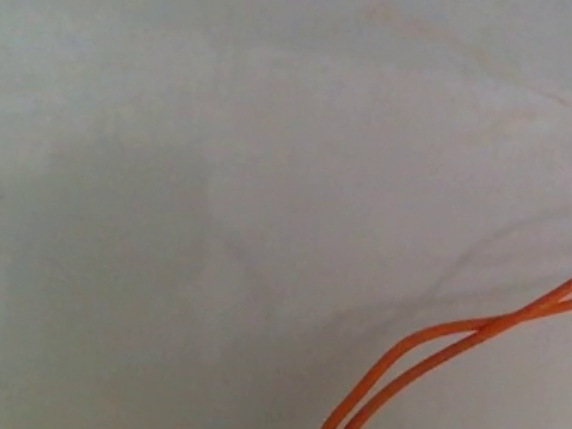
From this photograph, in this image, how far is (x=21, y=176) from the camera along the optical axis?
98mm

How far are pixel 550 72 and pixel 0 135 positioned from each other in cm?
9.1

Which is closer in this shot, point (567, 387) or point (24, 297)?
point (24, 297)

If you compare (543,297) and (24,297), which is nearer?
(24,297)

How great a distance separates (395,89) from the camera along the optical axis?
112 mm

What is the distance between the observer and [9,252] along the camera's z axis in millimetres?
98

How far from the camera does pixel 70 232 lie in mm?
100

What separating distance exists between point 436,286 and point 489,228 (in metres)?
0.014

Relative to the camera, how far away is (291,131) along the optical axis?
0.353 feet

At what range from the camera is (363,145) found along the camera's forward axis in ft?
0.363

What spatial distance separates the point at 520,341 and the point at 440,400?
0.062 ft

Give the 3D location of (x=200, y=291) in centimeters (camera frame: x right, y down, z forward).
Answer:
(-1.3, 1.2, 10.4)

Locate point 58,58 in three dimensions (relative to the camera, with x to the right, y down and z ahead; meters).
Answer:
(-0.031, -0.022, 0.100)

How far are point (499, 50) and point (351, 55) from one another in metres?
0.028

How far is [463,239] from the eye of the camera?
115mm

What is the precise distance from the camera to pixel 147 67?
10.2 cm

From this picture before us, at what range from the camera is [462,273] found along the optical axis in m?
0.115

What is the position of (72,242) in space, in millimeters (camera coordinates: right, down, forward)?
(-30, 4, 100)

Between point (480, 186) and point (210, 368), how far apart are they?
0.056m

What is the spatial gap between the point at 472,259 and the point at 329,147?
0.032 meters
